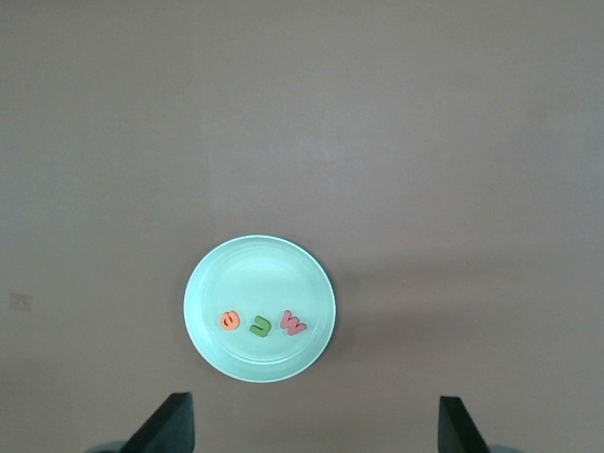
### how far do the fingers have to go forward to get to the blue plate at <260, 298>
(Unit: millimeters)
398 mm.

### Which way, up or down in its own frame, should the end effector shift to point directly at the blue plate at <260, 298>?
Shift down.

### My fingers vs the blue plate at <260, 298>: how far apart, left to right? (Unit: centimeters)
Maybe 10.3 cm to the left.

